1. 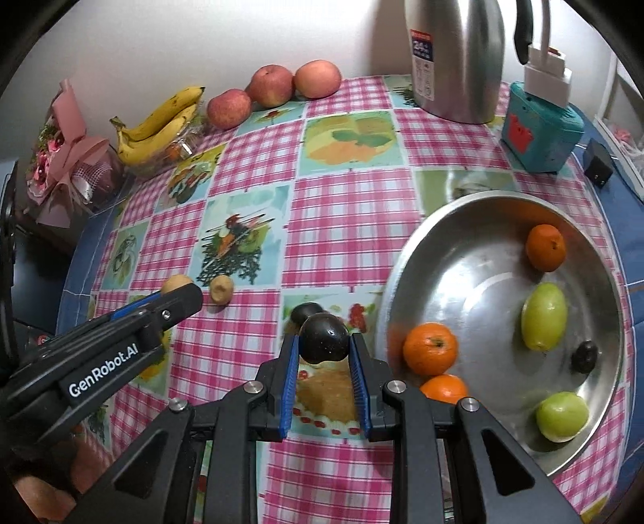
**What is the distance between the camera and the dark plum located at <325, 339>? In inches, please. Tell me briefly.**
Close to 4.5 inches.

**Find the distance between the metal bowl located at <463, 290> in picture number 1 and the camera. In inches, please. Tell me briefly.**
6.7 inches or so.

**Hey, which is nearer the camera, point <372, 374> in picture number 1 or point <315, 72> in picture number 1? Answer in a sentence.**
It looks like point <372, 374> in picture number 1 is nearer.

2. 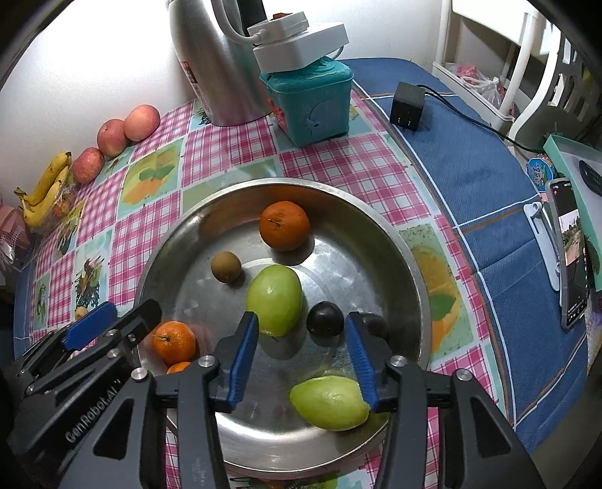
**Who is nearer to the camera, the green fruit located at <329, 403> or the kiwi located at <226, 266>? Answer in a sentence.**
The closer one is the green fruit.

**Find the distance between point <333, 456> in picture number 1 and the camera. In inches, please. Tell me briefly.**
Estimated at 5.9 inches.

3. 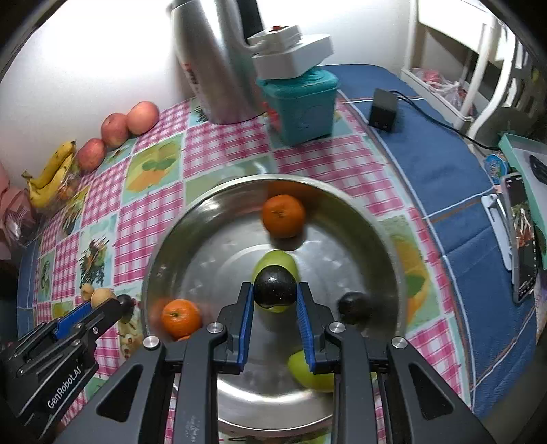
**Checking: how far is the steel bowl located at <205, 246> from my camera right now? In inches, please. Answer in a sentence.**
That's 8.3 inches.

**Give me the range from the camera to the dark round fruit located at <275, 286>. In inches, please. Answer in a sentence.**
I'd say 4.6 inches.

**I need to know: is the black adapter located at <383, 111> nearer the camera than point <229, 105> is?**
yes

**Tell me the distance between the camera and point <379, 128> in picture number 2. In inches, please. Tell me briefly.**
Close to 9.3 inches.

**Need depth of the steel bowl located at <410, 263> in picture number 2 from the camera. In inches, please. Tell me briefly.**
Estimated at 5.7 inches.

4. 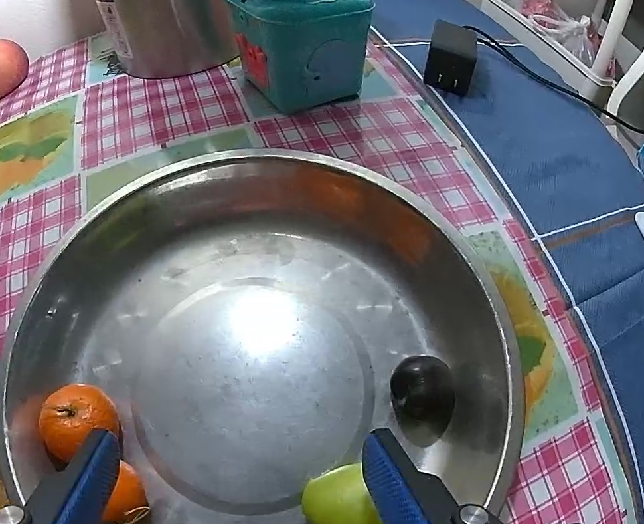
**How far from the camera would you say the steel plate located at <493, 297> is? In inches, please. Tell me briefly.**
About 6.7 inches.

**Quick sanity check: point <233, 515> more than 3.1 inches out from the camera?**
yes

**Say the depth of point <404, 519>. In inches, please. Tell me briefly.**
Roughly 3.0 inches from the viewpoint.

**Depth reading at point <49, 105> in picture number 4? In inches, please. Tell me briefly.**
Close to 11.4 inches.

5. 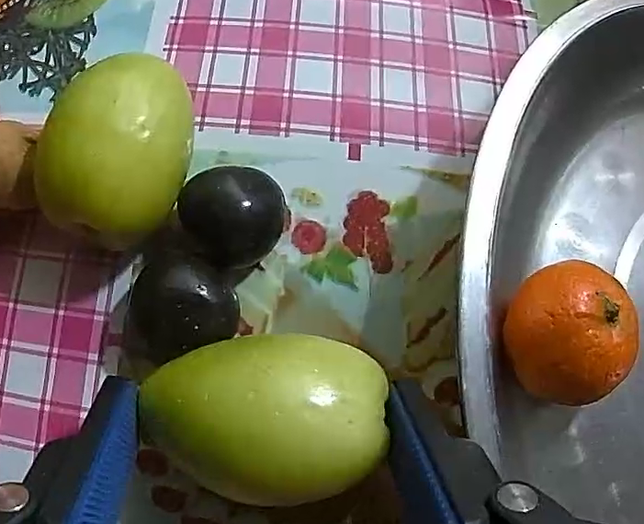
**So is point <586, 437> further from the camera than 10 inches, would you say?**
no

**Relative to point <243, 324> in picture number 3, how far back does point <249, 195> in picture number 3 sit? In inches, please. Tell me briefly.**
Approximately 4.8 inches.

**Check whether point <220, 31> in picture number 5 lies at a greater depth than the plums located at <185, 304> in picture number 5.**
yes

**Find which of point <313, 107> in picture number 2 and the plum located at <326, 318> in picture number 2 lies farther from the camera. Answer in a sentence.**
I think point <313, 107> in picture number 2.

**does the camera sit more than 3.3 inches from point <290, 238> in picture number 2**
yes

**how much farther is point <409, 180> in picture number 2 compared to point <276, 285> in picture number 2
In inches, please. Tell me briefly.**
Just about 2.2 inches.

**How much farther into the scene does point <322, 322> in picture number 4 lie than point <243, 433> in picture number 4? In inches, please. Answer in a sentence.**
That's about 1.2 inches.

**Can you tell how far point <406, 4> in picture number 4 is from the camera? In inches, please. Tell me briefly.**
Roughly 16.0 inches from the viewpoint.

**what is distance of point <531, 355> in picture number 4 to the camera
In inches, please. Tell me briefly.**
Approximately 7.6 inches.

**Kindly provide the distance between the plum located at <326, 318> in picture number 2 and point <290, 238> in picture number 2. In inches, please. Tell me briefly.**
Around 2.5 inches.

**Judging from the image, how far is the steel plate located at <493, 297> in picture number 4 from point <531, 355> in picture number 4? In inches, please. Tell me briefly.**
About 2.0 inches apart.

